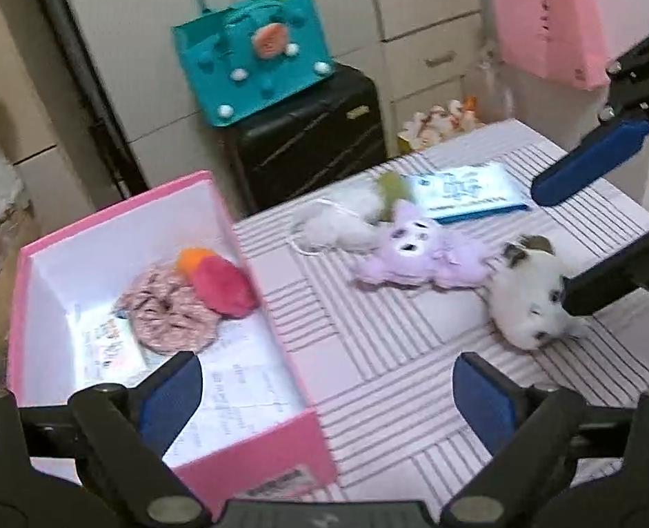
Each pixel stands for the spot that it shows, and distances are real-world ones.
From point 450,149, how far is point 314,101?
1.684ft

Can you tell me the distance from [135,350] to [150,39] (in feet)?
2.73

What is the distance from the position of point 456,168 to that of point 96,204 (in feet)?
3.62

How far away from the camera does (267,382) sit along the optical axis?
423 millimetres

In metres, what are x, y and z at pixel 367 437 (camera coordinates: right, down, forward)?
(0.033, 0.131, 0.373)

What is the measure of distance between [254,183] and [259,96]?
0.18 meters

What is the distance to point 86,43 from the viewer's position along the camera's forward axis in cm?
95.0

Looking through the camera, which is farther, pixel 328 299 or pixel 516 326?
pixel 328 299

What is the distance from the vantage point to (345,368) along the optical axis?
1.390 feet

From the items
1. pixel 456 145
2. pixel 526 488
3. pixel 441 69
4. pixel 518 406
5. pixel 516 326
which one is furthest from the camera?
pixel 441 69

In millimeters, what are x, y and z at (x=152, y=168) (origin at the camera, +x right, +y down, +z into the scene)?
(-422, -233, 1199)

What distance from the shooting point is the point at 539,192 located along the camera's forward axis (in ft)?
0.68

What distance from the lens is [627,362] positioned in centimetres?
36.3

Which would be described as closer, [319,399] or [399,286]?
[319,399]

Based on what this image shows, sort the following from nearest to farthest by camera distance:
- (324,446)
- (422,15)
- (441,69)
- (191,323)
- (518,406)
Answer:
(518,406)
(324,446)
(191,323)
(422,15)
(441,69)

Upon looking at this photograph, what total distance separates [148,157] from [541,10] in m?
1.00

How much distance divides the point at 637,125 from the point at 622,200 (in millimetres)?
383

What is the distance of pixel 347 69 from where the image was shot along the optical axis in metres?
1.12

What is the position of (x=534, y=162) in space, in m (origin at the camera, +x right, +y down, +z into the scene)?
(0.250, -0.119, 0.570)

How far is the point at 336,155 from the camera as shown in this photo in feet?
3.72

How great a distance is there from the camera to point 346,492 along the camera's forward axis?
34.5 centimetres

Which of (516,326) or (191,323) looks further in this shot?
(191,323)

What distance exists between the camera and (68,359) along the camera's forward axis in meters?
0.46
